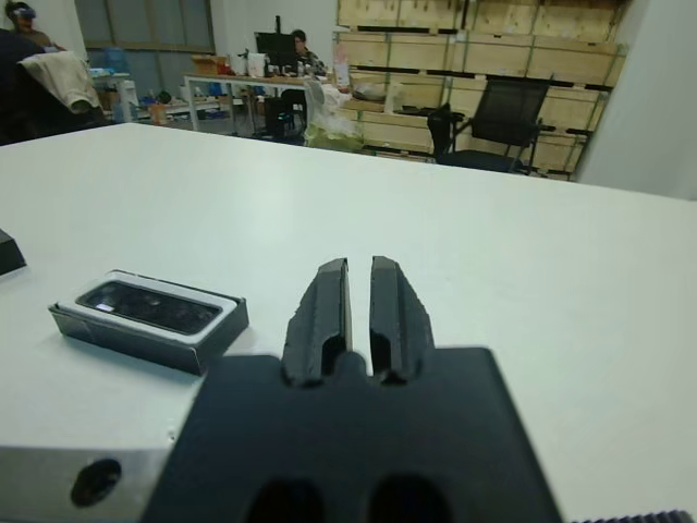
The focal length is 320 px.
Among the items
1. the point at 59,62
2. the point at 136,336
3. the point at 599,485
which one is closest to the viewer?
the point at 599,485

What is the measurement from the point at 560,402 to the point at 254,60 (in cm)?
399.3

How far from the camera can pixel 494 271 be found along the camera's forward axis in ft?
0.975

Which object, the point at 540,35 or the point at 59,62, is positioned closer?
the point at 59,62

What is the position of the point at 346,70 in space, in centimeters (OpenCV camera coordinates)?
(-11.2, -177.1, 273.2)

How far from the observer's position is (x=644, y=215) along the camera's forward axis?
44.6cm

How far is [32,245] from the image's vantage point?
11.51 inches

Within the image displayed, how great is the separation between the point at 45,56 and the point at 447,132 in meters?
2.148

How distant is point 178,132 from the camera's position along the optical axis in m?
0.748

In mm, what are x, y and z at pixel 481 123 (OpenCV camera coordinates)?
(842, -1077, 2232)

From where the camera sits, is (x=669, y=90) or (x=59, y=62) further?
(x=669, y=90)

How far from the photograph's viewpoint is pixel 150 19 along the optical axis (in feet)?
11.893

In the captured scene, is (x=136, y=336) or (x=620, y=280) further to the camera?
(x=620, y=280)

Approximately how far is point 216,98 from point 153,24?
3.518 ft

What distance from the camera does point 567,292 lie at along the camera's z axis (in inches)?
10.84

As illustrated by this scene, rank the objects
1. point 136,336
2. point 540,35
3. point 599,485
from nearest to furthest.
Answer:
point 599,485 < point 136,336 < point 540,35

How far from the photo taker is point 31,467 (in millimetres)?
135

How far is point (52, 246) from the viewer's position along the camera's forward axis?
0.293m

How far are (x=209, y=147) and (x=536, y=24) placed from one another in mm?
2802

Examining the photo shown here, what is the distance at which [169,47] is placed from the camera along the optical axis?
3.842m

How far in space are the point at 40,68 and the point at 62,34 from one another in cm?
232.6

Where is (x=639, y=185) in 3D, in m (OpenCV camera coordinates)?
(1.836, -0.615, 2.091)

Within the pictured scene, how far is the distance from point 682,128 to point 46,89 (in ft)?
11.287
